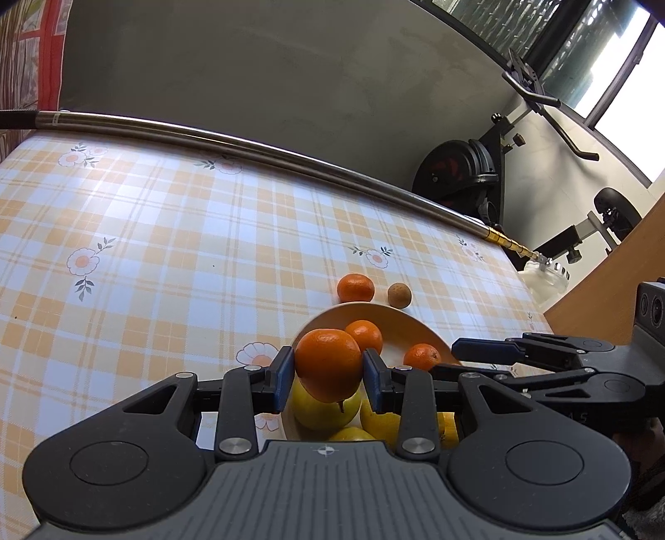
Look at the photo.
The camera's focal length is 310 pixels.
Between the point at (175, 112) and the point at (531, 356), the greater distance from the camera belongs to the point at (175, 112).
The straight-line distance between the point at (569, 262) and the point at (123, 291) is 106 cm.
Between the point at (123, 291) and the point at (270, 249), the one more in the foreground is the point at (123, 291).
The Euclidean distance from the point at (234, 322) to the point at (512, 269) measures 57 cm.
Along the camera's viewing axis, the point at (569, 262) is 75 cm out.
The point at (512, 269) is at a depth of 57 cm.
